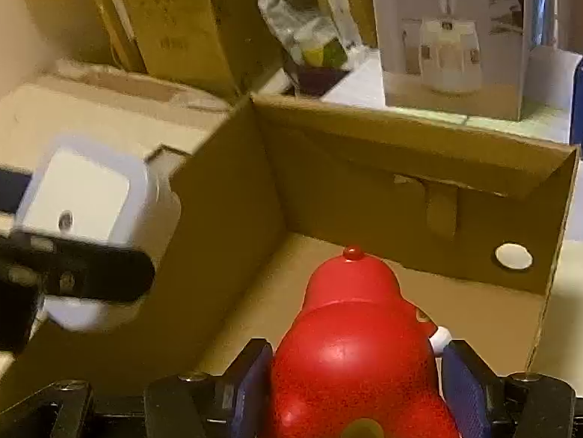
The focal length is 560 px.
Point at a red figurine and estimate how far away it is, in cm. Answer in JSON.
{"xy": [351, 374], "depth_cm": 11.7}
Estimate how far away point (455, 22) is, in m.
0.456
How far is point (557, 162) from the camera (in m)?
0.286
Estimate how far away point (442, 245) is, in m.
0.372
